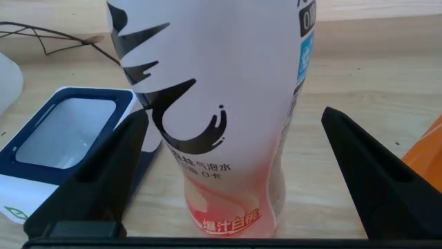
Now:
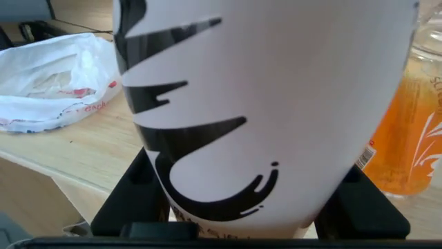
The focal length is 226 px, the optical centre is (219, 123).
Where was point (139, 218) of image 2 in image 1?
on the gripper
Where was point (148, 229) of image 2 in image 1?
on the gripper
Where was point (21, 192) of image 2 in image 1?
out of view
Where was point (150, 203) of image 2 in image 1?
on the gripper
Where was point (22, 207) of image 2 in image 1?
out of view
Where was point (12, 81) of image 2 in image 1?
out of view
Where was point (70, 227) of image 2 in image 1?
out of view
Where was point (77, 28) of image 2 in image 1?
out of view
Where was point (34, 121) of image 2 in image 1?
out of view
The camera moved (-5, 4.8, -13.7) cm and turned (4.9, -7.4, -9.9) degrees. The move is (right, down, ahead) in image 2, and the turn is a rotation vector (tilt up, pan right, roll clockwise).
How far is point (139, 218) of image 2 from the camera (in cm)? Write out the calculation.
In image 1: it moves with the camera, so can't triangulate
Depth: about 6.8 cm
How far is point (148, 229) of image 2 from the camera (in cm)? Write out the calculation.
In image 1: it moves with the camera, so can't triangulate
Depth: about 6.2 cm
